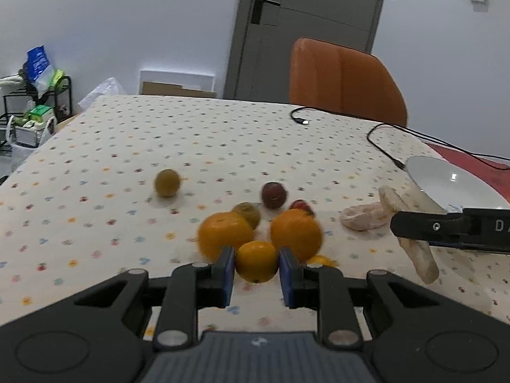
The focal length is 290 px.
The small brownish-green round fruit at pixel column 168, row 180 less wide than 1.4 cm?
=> No.
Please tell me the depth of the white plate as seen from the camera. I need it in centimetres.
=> 38 cm.
